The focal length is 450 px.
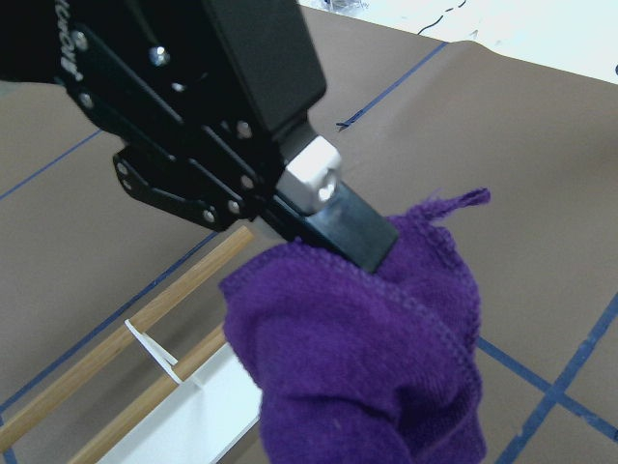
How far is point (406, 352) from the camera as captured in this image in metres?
0.153

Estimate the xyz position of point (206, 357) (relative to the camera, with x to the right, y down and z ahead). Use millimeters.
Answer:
(-85, 104, 366)

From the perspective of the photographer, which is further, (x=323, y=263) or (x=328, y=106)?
(x=328, y=106)

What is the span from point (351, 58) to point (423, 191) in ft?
1.113

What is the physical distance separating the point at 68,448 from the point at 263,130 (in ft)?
1.489

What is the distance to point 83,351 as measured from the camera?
1.702ft

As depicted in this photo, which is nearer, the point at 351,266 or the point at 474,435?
the point at 351,266

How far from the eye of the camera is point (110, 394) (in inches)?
18.52

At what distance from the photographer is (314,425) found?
14.4 cm

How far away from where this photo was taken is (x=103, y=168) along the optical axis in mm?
739

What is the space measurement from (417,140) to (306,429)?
1.664ft

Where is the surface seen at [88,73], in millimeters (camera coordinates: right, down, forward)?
(-79, -56, 158)

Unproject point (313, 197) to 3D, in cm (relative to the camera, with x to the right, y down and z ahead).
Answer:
(0.1, -1.1, 15.3)

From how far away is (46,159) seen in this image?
0.804 m

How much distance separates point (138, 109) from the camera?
0.159m

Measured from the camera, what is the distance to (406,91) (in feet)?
2.189

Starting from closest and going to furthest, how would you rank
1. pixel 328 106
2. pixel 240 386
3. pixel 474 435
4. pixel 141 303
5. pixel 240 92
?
pixel 240 92, pixel 474 435, pixel 240 386, pixel 141 303, pixel 328 106

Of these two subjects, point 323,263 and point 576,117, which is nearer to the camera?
point 323,263

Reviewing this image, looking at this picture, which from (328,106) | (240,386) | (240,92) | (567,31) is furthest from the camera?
(567,31)

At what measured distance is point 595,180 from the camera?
1.597 feet

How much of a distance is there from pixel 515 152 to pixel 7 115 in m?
1.010

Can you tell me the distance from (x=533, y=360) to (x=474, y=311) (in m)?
0.256

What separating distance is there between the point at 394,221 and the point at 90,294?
1.646ft
